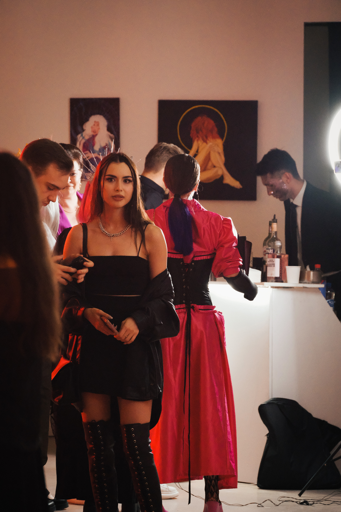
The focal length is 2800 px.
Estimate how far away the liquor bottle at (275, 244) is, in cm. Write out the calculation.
Endpoints: (274, 214), (277, 282)
Real size: about 36.3 cm
Apparent size = sqrt((277 - 274)^2 + (282 - 214)^2) = 68 px
Depth = focal length * real size / apparent size = 2800 * 36.3 / 68 = 1494.7 cm
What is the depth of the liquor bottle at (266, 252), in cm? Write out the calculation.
Endpoints: (268, 222), (266, 279)
Real size: about 30.9 cm
Apparent size = sqrt((268 - 266)^2 + (279 - 222)^2) = 57 px
Depth = focal length * real size / apparent size = 2800 * 30.9 / 57 = 1517.9 cm
